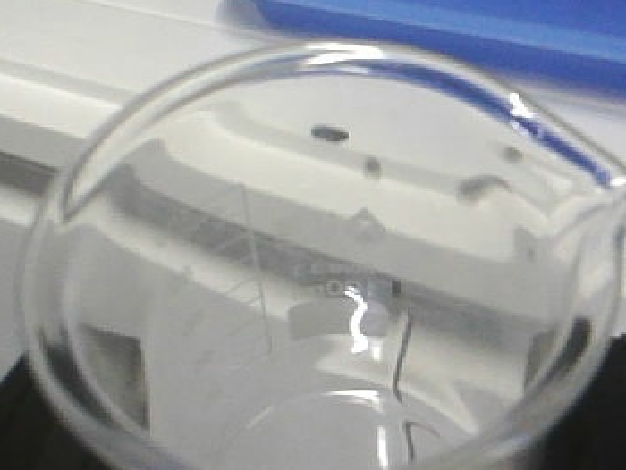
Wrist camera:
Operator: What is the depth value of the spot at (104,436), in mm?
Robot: approximately 83 mm
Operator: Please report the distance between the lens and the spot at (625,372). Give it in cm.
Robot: approximately 9 cm
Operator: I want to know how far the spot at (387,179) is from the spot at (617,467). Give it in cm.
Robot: approximately 5 cm
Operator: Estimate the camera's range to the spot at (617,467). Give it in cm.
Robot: approximately 9 cm
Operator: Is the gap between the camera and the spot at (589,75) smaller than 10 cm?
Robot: no
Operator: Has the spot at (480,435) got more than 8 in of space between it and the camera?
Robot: no
